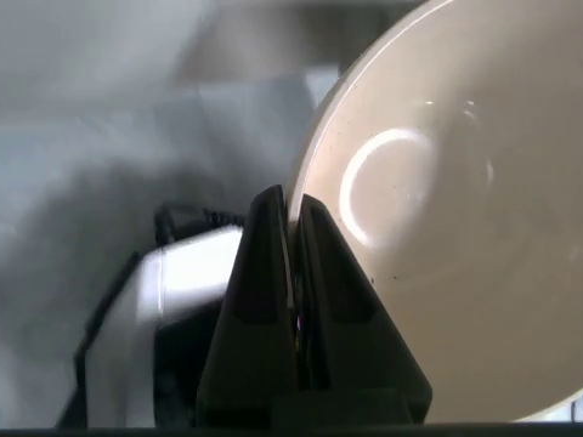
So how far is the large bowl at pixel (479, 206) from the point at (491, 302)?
About 4.5 cm
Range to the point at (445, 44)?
About 14.8 cm
